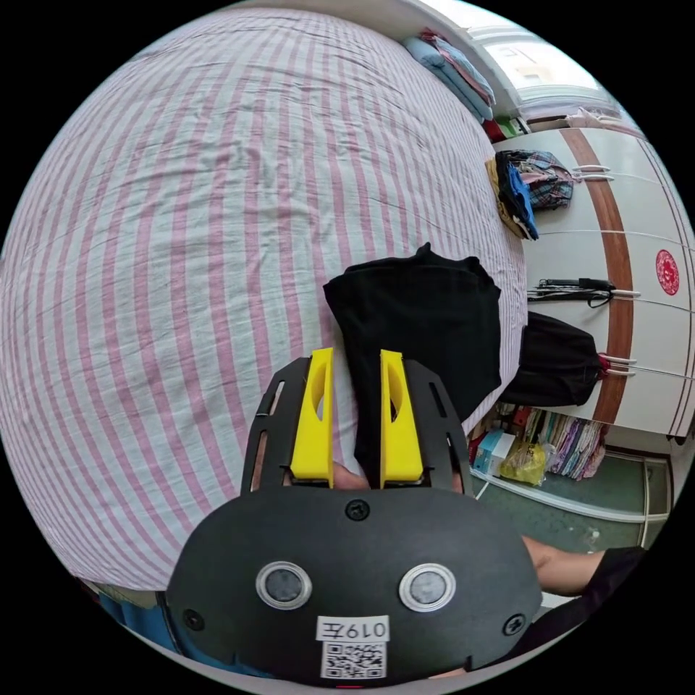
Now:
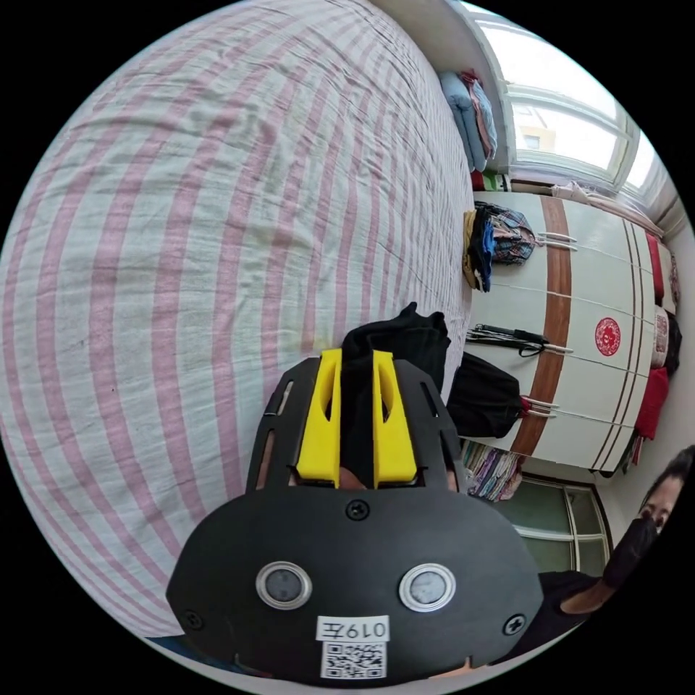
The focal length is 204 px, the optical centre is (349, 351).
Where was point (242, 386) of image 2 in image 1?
[270, 309]
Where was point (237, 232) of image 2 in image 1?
[252, 216]
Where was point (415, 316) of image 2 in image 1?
[435, 256]
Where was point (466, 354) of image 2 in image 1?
[533, 313]
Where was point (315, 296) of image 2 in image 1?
[320, 246]
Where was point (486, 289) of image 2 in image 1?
[534, 236]
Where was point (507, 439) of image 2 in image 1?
[588, 405]
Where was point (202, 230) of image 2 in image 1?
[230, 219]
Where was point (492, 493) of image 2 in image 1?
[575, 470]
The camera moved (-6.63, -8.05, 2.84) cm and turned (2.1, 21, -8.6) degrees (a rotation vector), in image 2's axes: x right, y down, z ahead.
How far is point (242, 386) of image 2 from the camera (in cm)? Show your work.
Match in image 1: (270, 309)
Lens distortion: too large to triangulate
Depth by eye ~ 13.6 cm
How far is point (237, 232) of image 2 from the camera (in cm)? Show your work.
Match in image 1: (252, 216)
Lens distortion: too large to triangulate
Depth by eye ~ 11.1 cm
